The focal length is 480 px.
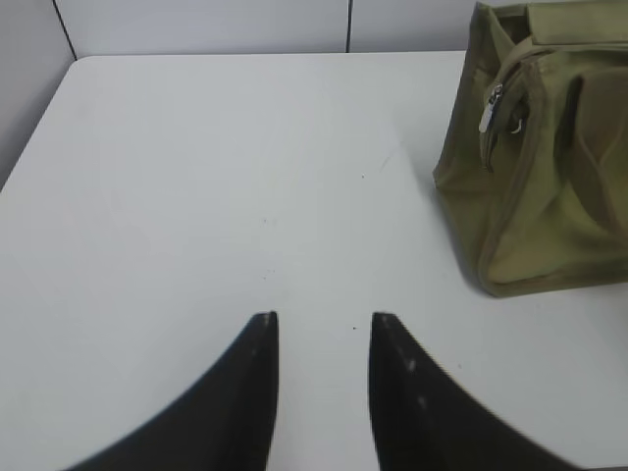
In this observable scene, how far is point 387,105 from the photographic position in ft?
2.13

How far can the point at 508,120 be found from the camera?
1.250 feet

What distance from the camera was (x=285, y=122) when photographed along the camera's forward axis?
2.021ft

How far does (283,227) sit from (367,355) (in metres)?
0.16

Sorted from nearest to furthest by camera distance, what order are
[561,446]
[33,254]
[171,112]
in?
[561,446] < [33,254] < [171,112]

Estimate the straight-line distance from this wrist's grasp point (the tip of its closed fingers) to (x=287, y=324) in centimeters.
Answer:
30.2

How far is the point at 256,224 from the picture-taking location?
1.618 feet

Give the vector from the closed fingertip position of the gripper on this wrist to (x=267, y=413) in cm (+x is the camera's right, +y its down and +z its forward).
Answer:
(-1.3, 0.8, -1.7)

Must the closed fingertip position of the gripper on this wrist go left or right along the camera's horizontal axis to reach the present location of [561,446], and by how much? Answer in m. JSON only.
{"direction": "right", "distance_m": 0.174}

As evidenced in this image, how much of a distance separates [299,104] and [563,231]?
0.37 meters

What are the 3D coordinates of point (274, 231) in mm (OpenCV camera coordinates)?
(-43, 10, 488)

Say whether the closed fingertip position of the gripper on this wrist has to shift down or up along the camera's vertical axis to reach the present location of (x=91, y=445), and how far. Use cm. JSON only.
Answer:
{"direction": "down", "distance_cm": 12.6}

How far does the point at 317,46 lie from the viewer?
2.352 ft

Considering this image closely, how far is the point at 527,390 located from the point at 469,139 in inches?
8.70

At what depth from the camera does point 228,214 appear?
1.646 feet

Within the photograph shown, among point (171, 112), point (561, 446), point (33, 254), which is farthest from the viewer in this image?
point (171, 112)

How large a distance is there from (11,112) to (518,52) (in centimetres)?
55.9

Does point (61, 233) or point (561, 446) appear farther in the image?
point (61, 233)

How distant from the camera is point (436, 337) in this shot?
411mm

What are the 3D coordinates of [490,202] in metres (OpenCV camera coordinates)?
(0.161, -0.018, 0.449)

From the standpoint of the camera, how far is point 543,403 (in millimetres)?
372

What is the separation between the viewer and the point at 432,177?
551mm

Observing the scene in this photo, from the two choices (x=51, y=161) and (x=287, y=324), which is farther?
(x=51, y=161)

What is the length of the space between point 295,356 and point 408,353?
0.31 m

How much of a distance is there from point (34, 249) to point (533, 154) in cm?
44.6

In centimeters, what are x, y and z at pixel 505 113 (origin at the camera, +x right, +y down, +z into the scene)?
(14.6, -8.4, 37.5)

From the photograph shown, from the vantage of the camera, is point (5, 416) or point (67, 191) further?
point (67, 191)
